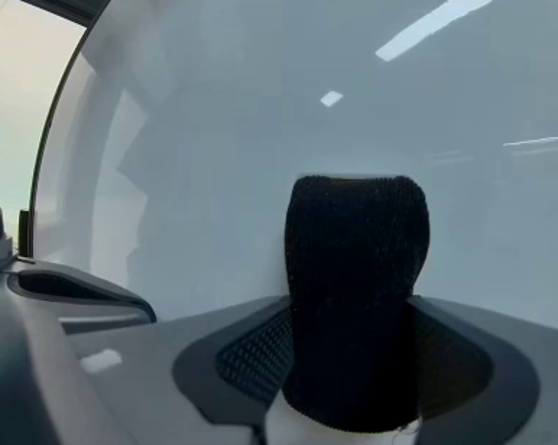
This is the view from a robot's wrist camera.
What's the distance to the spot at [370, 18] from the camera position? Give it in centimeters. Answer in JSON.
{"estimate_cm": 10.2}
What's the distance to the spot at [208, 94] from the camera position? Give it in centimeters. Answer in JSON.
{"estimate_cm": 13.6}
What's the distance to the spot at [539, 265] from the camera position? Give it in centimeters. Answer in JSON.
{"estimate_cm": 7.2}
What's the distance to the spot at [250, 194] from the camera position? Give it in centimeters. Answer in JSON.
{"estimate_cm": 12.7}
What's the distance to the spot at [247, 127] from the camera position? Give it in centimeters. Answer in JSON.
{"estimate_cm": 12.7}
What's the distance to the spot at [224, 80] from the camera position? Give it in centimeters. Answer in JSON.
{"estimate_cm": 13.3}
